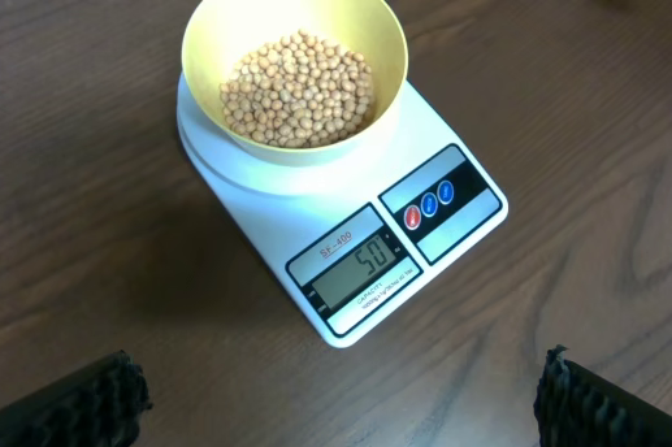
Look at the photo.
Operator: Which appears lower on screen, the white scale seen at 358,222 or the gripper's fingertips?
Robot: The gripper's fingertips
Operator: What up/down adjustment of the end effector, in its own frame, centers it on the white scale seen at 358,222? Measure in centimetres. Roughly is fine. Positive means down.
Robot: 4
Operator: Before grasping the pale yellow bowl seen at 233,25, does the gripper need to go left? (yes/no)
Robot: Yes
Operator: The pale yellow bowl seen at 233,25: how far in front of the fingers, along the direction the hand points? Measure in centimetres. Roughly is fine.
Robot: 20
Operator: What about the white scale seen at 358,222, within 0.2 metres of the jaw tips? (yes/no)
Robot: Yes
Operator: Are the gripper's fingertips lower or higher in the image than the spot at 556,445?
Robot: Higher
